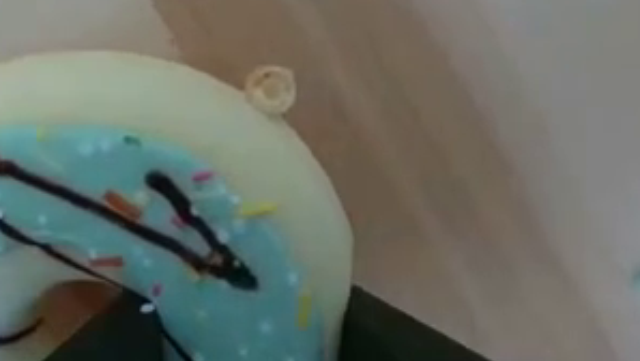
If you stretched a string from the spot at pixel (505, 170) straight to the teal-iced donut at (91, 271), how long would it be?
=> 7.0 centimeters
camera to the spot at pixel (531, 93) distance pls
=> 11.8 centimeters
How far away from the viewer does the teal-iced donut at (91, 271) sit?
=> 8.5 centimeters
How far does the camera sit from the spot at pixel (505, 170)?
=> 12.2 centimeters
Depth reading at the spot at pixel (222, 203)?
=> 8.4 centimeters
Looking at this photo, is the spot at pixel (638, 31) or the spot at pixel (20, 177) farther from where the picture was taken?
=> The spot at pixel (638, 31)
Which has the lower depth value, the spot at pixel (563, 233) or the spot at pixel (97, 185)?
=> The spot at pixel (97, 185)
